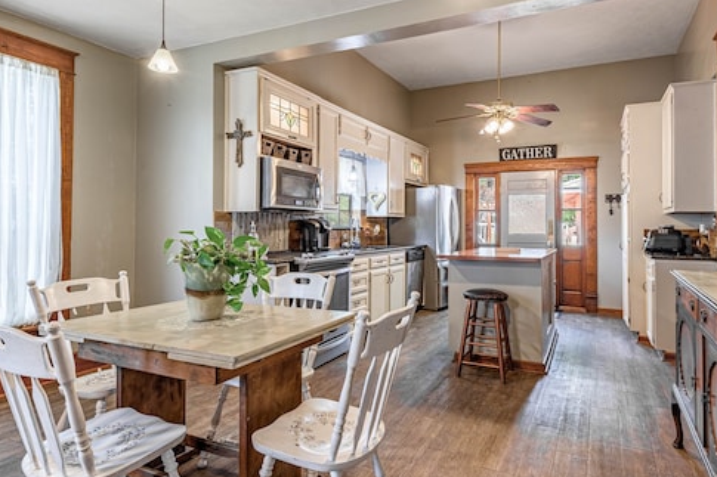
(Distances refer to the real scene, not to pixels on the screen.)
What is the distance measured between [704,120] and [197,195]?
175 inches

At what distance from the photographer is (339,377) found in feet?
11.8

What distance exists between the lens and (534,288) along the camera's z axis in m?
3.48

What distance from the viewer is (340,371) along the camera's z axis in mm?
3738

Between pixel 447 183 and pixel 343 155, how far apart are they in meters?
2.09

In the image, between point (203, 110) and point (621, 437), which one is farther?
point (203, 110)

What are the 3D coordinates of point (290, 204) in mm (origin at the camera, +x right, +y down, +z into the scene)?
(-593, -306, 3960)

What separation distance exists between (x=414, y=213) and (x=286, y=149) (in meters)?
2.60

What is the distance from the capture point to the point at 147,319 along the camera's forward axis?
6.52 feet

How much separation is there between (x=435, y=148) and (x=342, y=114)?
2.53 m

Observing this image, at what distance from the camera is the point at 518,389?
3.17 metres

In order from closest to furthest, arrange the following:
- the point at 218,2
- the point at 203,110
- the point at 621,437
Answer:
the point at 621,437, the point at 218,2, the point at 203,110

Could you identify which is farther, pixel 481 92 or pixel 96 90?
pixel 481 92

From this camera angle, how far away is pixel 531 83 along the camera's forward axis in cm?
616

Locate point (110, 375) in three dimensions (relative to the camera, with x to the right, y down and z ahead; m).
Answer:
(-1.24, 0.69, 2.32)

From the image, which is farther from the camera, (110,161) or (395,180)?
(395,180)

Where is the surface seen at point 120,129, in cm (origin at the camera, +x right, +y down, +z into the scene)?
(-214, -100, 414)

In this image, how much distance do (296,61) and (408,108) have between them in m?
2.90

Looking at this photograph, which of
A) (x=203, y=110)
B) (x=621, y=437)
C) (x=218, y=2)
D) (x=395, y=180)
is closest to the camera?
(x=621, y=437)

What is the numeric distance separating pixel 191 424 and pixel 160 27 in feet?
9.80

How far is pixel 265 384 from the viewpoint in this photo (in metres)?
1.78

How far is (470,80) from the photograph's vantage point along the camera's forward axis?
657 centimetres

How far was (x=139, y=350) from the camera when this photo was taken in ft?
5.35
